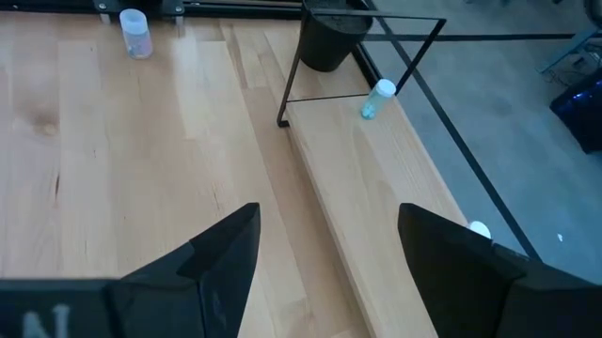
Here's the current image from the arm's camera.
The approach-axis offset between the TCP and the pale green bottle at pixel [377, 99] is 13.1 inches.
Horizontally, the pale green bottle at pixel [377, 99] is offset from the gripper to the right.
